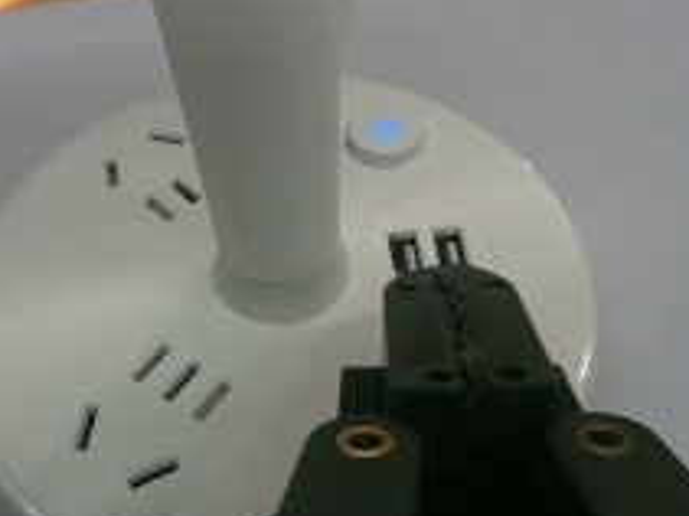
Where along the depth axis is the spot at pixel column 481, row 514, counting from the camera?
7.8 cm
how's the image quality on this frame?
It's a bit soft and low-res with dull lighting, but the main parts are still easy to make out.
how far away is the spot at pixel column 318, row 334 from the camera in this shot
12.3 cm
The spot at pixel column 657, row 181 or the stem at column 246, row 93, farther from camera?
the spot at pixel column 657, row 181
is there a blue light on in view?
Yes, the power symbol on the round button is glowing blue.
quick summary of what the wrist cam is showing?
A black gripper is over a round white base with a thick upright column, socket slots, two USB-style ports and a button with a blue-lit power symbol.
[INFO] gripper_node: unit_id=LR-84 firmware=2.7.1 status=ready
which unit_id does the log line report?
LR-84
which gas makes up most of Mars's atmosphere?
Carbon dioxide
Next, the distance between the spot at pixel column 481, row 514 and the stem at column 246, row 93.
5.8 cm
